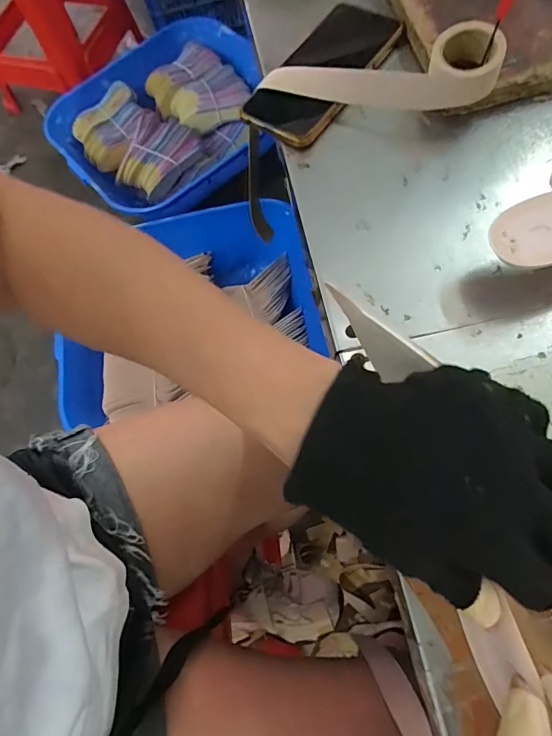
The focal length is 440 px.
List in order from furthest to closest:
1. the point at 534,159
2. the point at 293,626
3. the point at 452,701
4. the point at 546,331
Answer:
the point at 293,626, the point at 534,159, the point at 546,331, the point at 452,701

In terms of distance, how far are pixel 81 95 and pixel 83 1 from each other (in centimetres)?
55.5

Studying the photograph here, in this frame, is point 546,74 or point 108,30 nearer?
point 546,74

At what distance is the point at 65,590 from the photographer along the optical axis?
0.281 metres

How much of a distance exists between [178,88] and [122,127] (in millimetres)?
194

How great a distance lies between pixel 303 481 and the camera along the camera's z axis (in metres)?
0.185

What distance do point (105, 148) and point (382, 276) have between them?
1.180 meters

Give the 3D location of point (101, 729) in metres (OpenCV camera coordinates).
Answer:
(-0.120, 0.248, 0.299)

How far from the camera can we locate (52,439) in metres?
0.438

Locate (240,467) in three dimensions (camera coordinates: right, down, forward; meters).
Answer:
(-0.034, 0.095, 0.418)

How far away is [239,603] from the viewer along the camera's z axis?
636 mm

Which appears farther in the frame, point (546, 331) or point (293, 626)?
point (293, 626)

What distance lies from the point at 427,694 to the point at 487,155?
0.372 meters

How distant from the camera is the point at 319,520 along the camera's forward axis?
93.5 centimetres

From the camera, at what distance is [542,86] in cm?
35.4

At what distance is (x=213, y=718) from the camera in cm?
34.6

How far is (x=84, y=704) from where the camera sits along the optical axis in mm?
255

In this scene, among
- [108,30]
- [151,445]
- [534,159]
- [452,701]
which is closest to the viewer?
[452,701]

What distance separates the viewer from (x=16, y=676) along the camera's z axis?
8.40 inches

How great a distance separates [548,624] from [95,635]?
0.926 feet

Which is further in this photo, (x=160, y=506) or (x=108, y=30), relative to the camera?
(x=108, y=30)

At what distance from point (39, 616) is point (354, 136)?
409 millimetres

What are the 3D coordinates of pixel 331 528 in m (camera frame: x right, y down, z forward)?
(0.115, 0.336, 0.914)
